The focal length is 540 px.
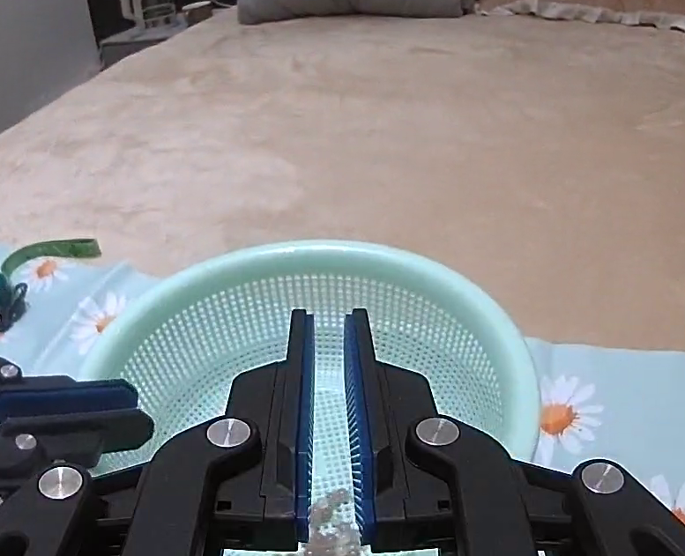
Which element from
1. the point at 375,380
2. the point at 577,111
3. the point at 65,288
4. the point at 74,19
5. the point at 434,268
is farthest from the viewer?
the point at 74,19

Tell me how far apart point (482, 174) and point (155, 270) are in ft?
1.033

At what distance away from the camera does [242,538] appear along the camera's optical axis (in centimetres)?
7.2

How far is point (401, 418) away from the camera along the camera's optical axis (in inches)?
3.61

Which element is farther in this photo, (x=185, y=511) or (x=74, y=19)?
(x=74, y=19)

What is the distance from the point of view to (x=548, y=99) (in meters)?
0.662

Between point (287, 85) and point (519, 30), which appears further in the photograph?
point (519, 30)

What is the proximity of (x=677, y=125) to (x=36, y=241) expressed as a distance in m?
0.745

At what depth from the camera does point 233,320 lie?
31.6 centimetres

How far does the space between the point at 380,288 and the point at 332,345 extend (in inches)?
2.06

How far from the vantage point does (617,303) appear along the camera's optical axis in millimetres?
348

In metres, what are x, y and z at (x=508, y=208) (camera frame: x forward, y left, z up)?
(0.458, -0.145, 0.058)

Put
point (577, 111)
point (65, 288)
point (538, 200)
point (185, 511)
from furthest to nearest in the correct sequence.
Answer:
1. point (577, 111)
2. point (538, 200)
3. point (65, 288)
4. point (185, 511)

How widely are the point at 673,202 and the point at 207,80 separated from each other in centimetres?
75.4

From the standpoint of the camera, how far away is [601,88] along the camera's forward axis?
684 millimetres

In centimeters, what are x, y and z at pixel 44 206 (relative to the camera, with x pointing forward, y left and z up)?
(55.1, 34.0, 7.2)

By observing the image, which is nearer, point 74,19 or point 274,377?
point 274,377

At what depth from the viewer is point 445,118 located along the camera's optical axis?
0.630 meters

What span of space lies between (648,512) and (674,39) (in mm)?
1172

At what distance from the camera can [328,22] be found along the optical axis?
1.186 meters

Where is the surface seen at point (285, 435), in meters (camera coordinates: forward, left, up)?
(0.085, 0.009, -0.026)

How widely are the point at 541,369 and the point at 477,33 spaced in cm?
87.0

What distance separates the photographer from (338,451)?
0.924 feet
